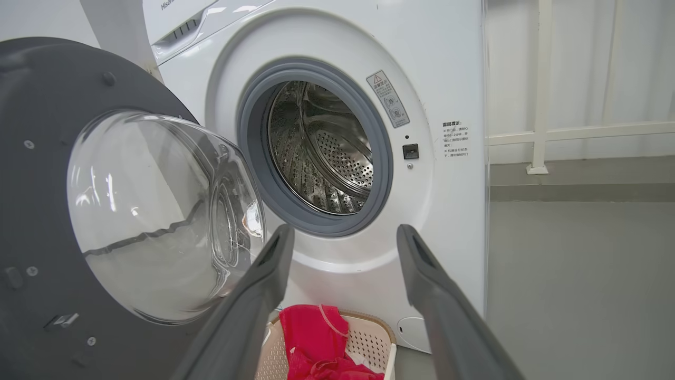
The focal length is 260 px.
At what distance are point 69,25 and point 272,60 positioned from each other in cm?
157.8

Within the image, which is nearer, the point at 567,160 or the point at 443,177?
the point at 443,177

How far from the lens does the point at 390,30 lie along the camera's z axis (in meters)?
0.30

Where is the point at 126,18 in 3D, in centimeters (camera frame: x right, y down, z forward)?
(-117.2, -109.0, 139.8)

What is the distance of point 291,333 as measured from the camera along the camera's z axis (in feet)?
1.92

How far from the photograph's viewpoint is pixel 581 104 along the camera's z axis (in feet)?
3.17

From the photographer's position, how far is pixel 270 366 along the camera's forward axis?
0.54m

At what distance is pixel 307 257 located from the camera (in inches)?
23.53

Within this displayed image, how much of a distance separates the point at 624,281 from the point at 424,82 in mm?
744

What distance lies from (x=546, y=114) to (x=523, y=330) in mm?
858

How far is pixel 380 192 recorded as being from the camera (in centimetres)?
43.1

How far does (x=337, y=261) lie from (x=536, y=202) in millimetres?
906

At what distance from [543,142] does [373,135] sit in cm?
102.1

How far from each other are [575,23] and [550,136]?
40.0 centimetres

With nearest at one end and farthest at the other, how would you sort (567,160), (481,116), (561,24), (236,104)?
(481,116), (236,104), (561,24), (567,160)

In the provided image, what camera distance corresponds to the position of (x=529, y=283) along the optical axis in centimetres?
67.4

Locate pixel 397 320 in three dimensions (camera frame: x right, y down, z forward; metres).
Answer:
(0.128, 0.222, 0.534)

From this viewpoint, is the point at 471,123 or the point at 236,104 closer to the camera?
the point at 471,123

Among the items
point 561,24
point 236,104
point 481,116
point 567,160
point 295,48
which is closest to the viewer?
point 481,116

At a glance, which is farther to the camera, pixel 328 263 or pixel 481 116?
pixel 328 263

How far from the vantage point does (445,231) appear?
0.39 metres

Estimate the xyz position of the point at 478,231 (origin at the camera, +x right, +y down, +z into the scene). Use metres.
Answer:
(0.203, 0.028, 0.368)

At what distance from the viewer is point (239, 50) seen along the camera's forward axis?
43.3 cm
